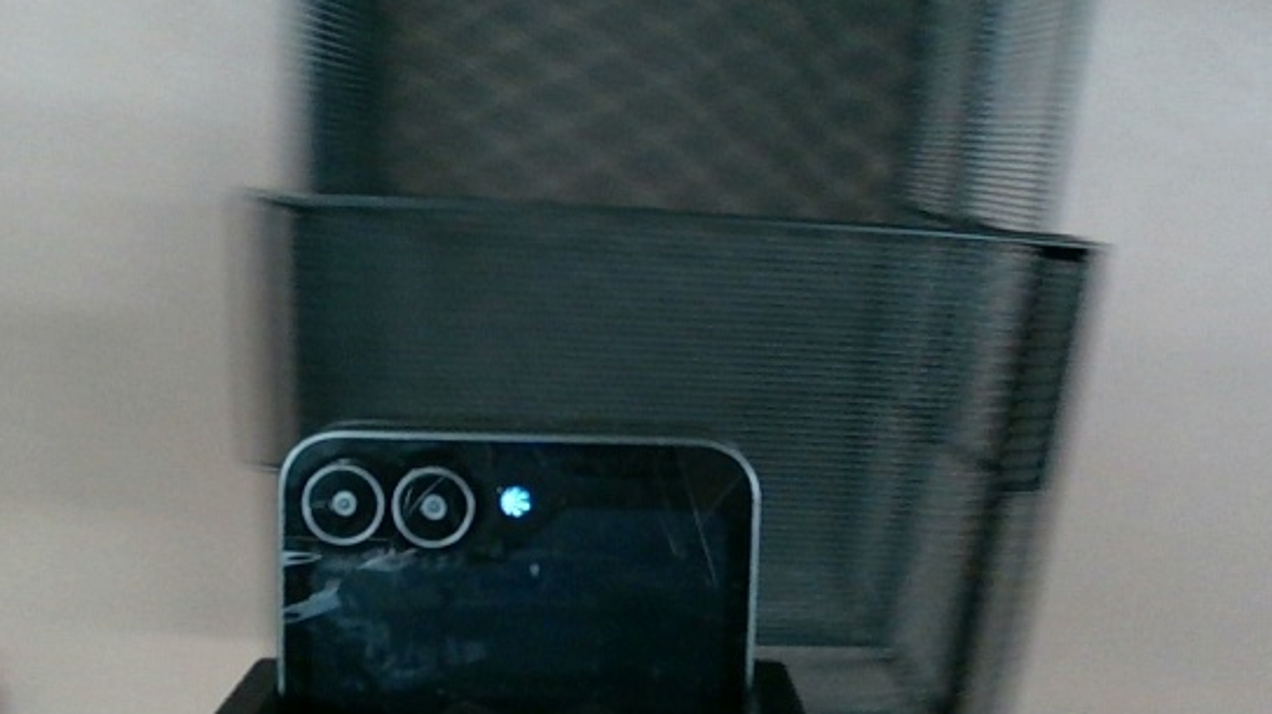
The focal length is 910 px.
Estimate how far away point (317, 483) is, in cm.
14.1
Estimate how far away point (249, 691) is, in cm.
14.0
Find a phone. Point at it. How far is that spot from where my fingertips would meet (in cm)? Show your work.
Where the fingertips would meet: at (527, 698), depth ~ 16.4 cm
Phone: at (516, 633), depth ~ 14.4 cm
Ahead = object depth - fingertip depth = 14.4 - 16.4 = -2.0 cm
Right of the fingertips ~ 0.0 cm
Down from the fingertips ~ -1.8 cm
Total distance = sqrt(ahead**2 + right**2 + down**2) = sqrt((-2.0)**2 + 0.0**2 + (-1.8)**2) = 2.7 cm
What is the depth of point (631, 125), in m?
0.401
